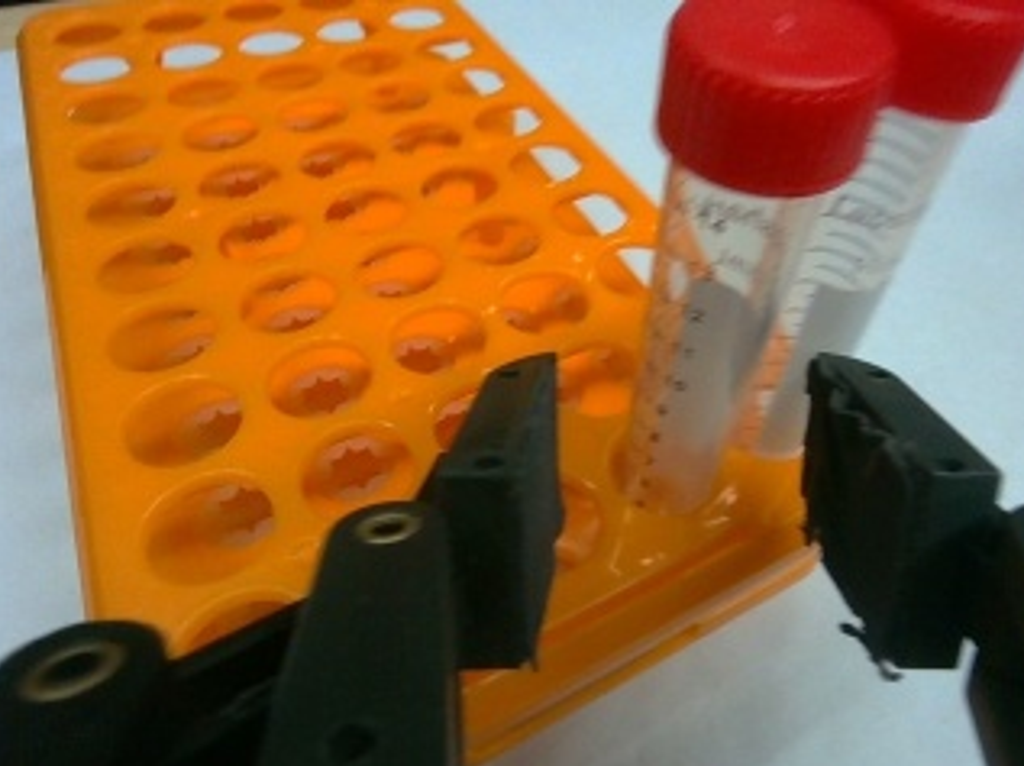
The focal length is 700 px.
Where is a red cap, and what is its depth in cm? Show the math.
Position in the image: (780, 66)
Opposite edges: (660, 98), (883, 98)
Size in the image = 883 − 660 = 223 px
Real size ≈ 1.9 cm
Distance from the camera = focal length × real size / size in the image = 700 × 1.9 / 223 = 6.0 cm
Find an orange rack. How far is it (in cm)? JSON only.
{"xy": [340, 221], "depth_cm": 15.7}
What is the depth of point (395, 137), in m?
0.178
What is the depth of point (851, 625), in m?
0.153
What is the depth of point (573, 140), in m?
0.183
